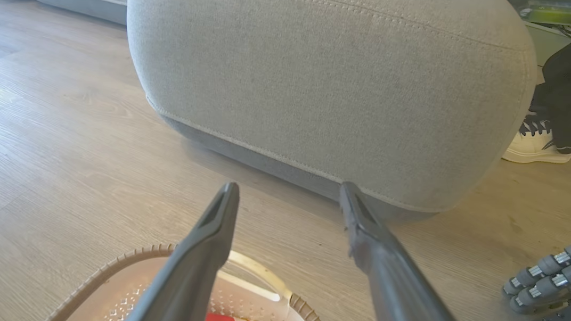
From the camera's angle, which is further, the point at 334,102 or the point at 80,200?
the point at 80,200

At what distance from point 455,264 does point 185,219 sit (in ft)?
1.548

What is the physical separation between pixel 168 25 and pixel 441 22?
0.334 metres

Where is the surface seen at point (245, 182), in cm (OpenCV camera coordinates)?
(-7.9, 4.3, 52.1)

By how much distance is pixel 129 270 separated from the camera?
251 mm

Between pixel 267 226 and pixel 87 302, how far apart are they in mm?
269

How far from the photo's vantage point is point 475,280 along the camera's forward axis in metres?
0.419

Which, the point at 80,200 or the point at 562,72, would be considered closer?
the point at 80,200

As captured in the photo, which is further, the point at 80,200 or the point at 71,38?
the point at 71,38

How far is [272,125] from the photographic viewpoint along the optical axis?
37.5cm

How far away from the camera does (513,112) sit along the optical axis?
0.262 m

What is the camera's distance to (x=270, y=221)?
0.464 meters

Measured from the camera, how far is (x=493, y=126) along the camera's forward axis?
26.8 cm

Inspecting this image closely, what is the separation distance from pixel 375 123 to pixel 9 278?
1.748 ft

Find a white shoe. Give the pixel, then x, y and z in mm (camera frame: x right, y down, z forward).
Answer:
(536, 147), at (666, -34, 646)

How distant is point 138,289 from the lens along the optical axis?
26.7 centimetres

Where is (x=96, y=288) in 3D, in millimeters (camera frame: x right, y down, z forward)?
(-167, 113, 233)

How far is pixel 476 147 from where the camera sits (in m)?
0.283
